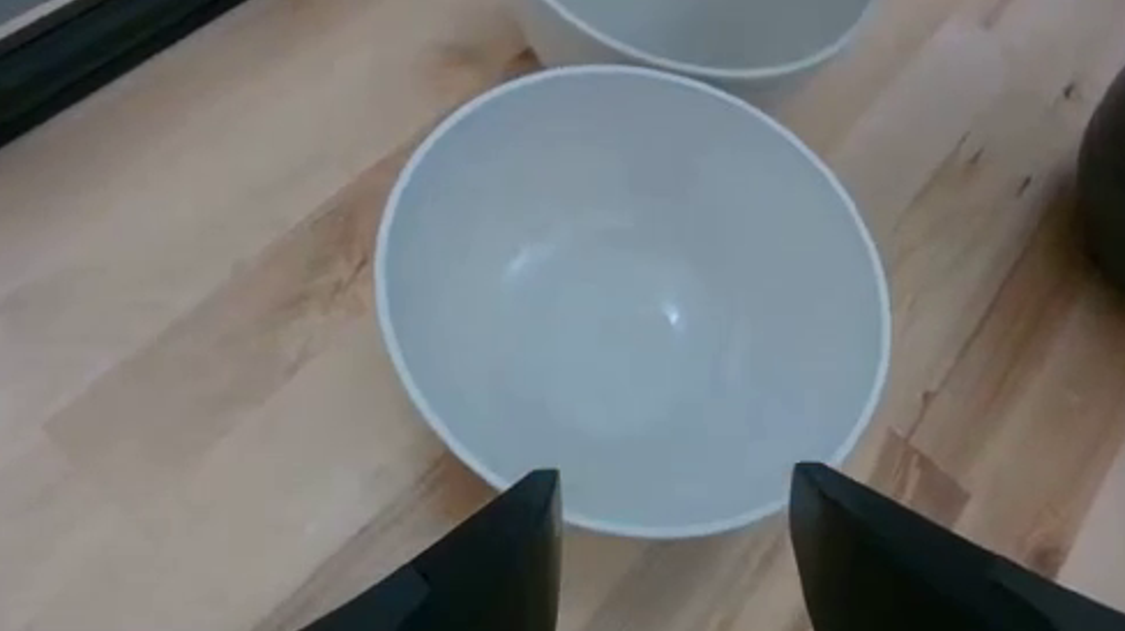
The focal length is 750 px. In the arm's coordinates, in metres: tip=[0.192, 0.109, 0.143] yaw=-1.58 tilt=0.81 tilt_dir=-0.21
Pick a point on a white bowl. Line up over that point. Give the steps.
White bowl: pixel (635, 295)
Where the gripper would land: (544, 619)
Gap right in the image ~ 0.029 m
Gap up in the image ~ 0.116 m
Image right, in the arm's axes = (cos(yaw), sin(yaw)) = (cos(-1.58), sin(-1.58)) = (-0.009, -1.000)
Image up, in the arm's axes = (-sin(yaw), cos(yaw)) = (1.000, -0.009)
Move = gap right * image right + gap up * image up = 0.029 * (-0.009, -1.000) + 0.116 * (1.000, -0.009) = (0.116, -0.030) m
New position = tip + move = (0.192, 0.109) + (0.116, -0.030) = (0.308, 0.079) m
Length of the move = sqrt(0.116**2 + (-0.030)**2) = 0.120 m
Lined up before the move (within 0.02 m)? 0.120 >= 0.02, so no
